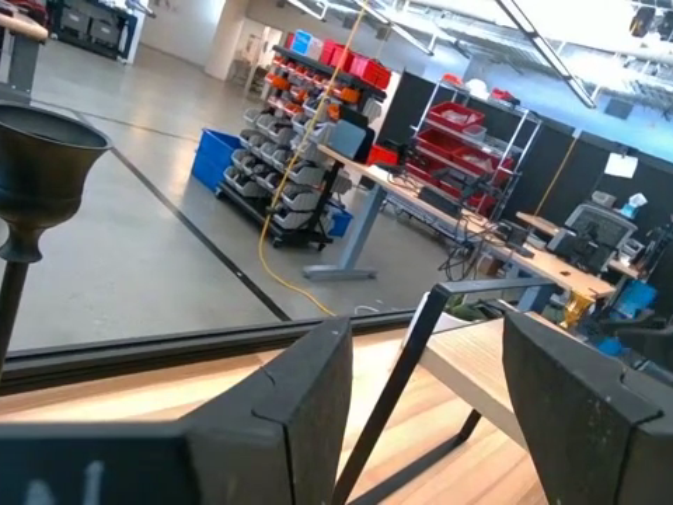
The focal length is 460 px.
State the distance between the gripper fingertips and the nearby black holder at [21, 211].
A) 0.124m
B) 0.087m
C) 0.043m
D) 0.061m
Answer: A
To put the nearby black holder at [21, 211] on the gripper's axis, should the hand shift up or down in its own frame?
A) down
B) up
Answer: B
